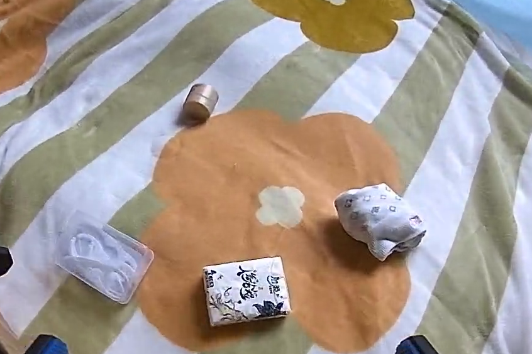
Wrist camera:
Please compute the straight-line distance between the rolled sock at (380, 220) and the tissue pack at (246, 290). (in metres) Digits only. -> 0.123
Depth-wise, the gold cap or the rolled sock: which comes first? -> rolled sock
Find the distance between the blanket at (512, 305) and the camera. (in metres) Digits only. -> 0.284
